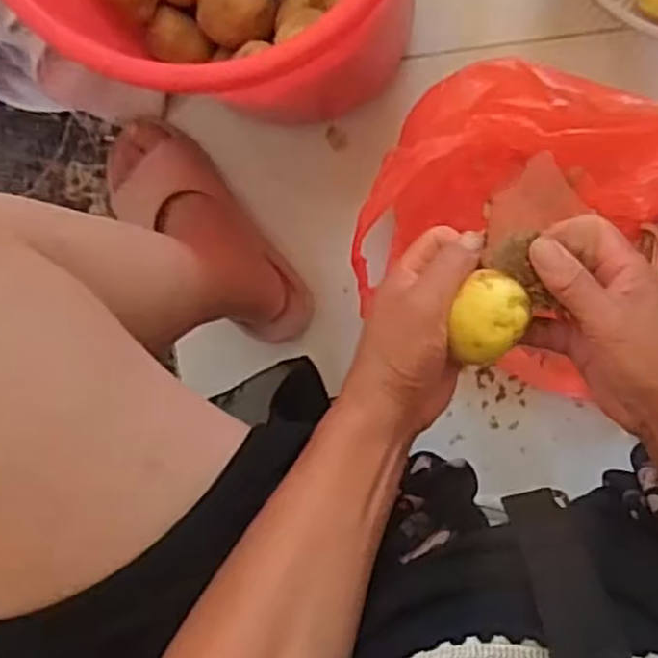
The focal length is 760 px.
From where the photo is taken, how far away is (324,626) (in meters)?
0.367

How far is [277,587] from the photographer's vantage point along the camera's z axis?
36.5cm

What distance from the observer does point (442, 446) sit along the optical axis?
0.736m

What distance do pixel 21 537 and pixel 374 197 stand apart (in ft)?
1.321

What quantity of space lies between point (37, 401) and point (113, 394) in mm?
38

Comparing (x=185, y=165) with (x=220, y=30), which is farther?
(x=185, y=165)

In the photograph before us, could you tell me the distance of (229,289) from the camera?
2.308 feet

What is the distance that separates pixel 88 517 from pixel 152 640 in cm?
7.9

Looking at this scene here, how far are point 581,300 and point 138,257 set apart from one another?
26.5 centimetres

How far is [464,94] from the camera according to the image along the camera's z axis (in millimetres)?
655

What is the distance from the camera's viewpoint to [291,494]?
0.389 meters

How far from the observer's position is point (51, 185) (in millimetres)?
818

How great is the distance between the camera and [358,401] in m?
0.404

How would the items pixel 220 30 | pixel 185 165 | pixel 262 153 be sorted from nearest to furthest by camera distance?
pixel 220 30, pixel 185 165, pixel 262 153

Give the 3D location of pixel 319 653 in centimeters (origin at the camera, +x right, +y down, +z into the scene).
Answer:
(-0.2, 15.5, 36.2)

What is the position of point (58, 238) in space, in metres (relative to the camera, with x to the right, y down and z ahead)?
(-0.130, -0.045, 0.430)

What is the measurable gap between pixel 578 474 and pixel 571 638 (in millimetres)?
425

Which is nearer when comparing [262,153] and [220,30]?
[220,30]

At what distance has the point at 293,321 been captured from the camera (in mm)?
751

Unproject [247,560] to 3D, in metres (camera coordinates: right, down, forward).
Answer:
(-0.035, 0.112, 0.376)

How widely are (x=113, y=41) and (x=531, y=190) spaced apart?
0.388 metres

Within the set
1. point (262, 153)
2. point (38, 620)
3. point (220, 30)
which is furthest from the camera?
point (262, 153)
